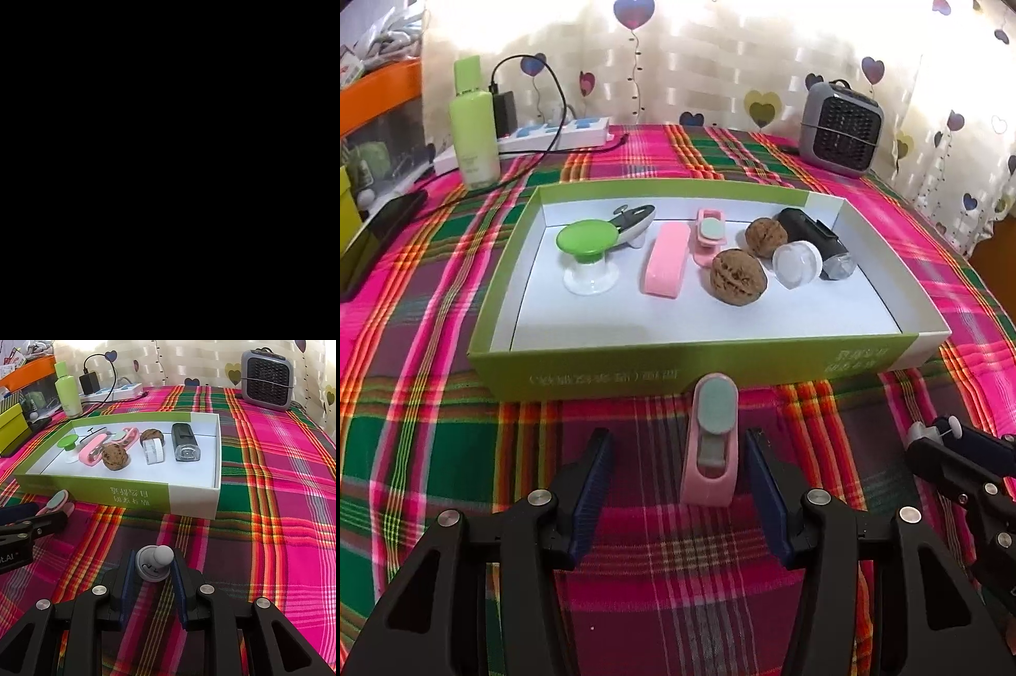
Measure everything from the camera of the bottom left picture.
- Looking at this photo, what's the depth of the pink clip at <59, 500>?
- roughly 15.5 cm
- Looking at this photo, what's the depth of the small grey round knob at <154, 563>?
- roughly 10.8 cm
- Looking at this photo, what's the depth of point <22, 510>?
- roughly 15.5 cm
